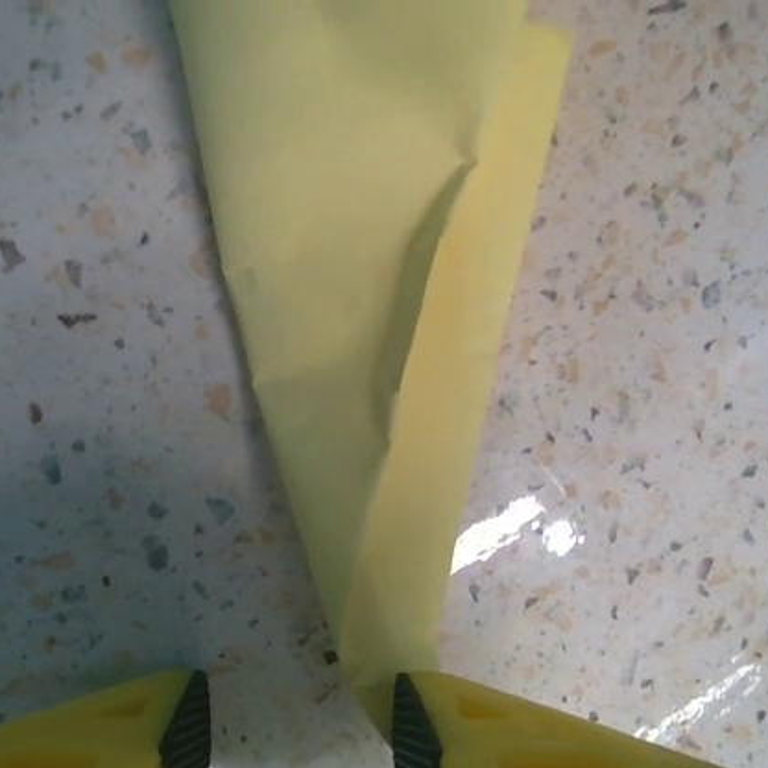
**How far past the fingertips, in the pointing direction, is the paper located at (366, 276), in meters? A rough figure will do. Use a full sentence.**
Looking down the gripper's axis, the fingertips are behind the paper located at (366, 276) by 0.02 m.

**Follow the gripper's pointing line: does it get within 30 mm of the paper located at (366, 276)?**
no

